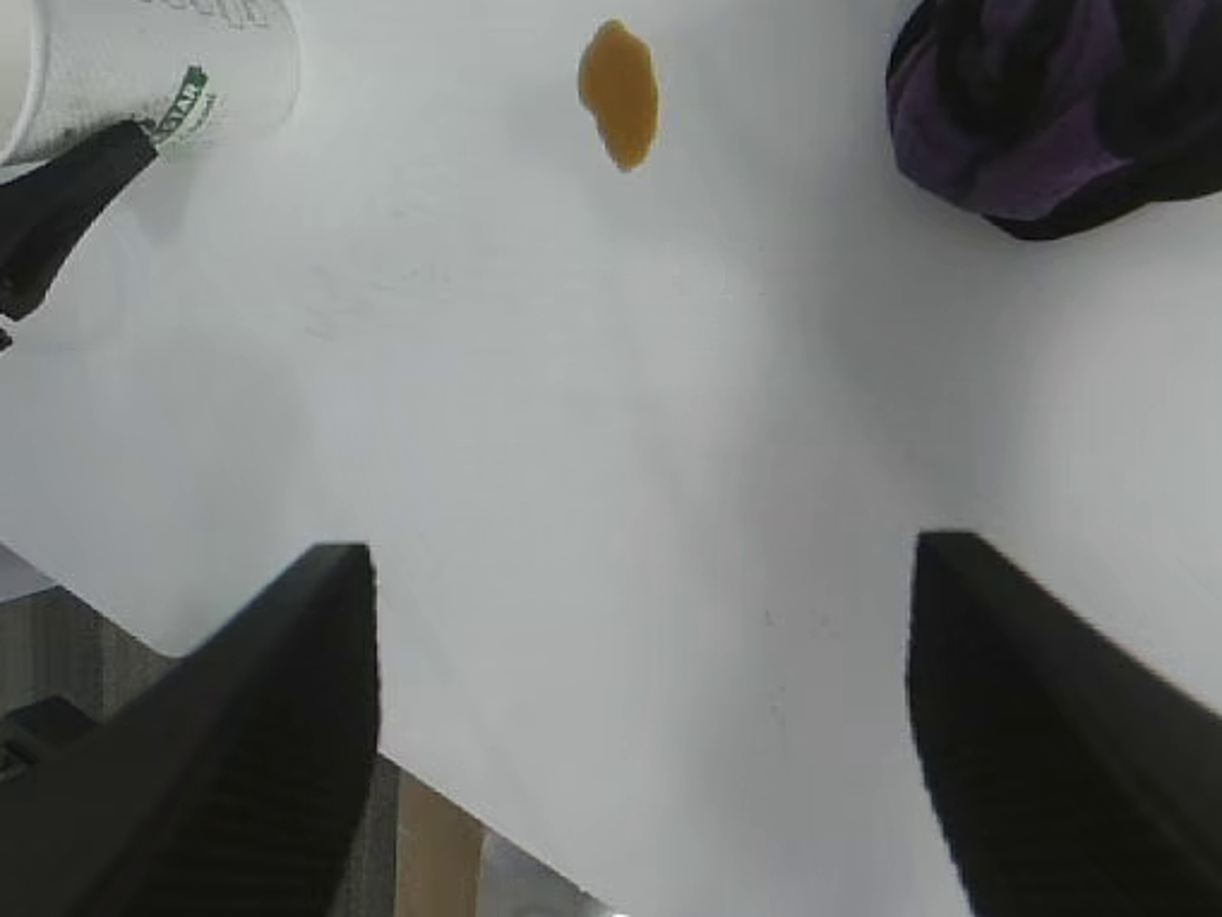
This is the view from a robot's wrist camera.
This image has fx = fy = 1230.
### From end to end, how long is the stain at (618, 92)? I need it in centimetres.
Probably 5 centimetres.

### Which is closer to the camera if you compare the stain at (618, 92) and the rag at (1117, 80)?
The rag.

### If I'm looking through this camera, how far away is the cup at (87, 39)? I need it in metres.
The cup at (87, 39) sits about 0.36 metres away.

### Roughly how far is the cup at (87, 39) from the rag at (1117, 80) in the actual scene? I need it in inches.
Around 11 inches.

